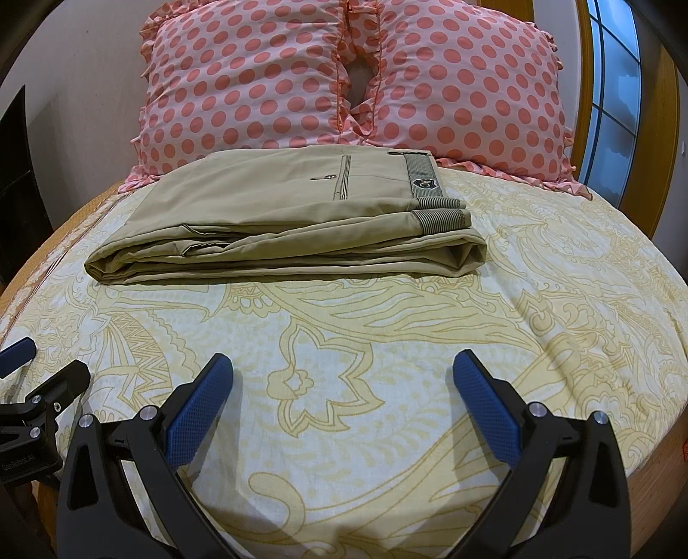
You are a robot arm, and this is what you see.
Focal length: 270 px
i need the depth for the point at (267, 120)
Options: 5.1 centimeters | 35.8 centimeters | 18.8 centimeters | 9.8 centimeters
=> 35.8 centimeters
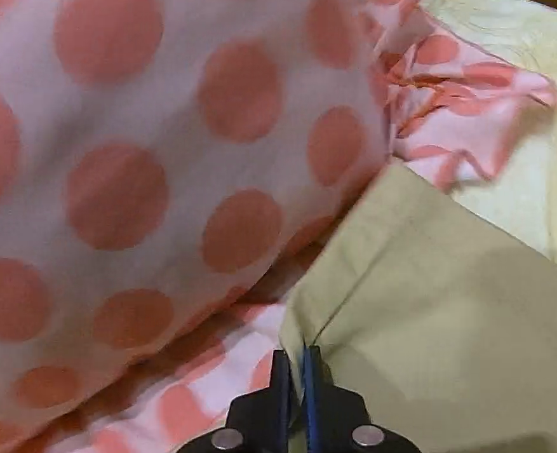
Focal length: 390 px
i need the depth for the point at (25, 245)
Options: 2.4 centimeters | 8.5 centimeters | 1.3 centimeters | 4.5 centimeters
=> 8.5 centimeters
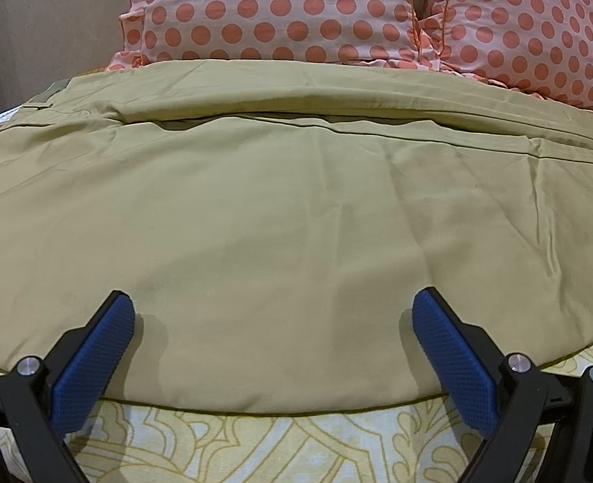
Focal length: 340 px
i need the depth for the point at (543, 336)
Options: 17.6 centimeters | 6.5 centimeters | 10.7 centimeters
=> 10.7 centimeters
